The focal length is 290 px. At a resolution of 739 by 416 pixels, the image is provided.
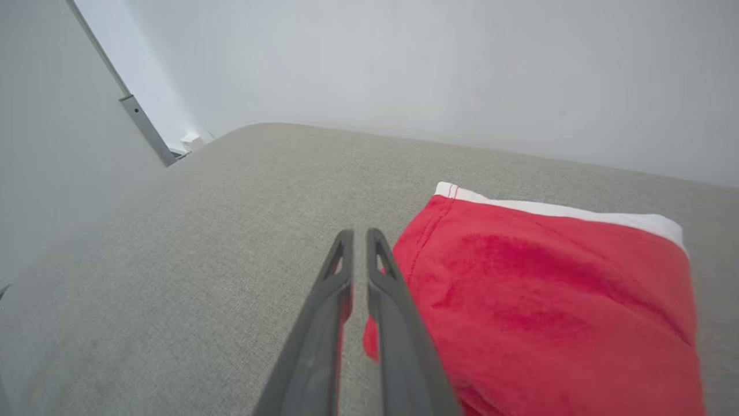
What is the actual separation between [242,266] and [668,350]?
0.938 ft

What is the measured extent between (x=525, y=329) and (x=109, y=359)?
31.8 centimetres

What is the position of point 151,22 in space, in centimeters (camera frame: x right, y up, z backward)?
(-64.5, 60.6, -78.9)

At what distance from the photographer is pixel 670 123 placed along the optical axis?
0.357m

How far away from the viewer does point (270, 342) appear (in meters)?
0.203

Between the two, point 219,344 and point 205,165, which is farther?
point 205,165

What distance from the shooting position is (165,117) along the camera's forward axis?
1.005 metres

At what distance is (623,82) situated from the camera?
360 mm

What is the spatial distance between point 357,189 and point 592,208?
0.223 metres

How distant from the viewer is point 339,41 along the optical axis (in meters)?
0.535

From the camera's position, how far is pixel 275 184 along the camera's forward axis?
1.146 feet

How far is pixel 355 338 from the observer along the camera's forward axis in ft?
0.626

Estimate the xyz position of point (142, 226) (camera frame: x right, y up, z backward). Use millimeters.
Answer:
(-285, 3, -344)

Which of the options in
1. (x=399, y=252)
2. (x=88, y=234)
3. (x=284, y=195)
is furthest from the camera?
(x=88, y=234)

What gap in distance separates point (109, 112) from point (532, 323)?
1209mm

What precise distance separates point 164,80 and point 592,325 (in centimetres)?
128.4

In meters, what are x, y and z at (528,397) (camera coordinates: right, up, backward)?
(0.064, -0.069, -0.112)

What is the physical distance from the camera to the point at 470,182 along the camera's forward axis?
0.296 metres

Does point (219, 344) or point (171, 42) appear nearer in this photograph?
point (219, 344)

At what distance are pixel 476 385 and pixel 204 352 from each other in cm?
19.6

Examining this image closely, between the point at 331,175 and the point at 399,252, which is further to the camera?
the point at 331,175

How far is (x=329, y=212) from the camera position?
290 mm

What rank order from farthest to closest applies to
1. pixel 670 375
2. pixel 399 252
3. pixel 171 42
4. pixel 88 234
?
pixel 171 42 > pixel 88 234 > pixel 399 252 > pixel 670 375
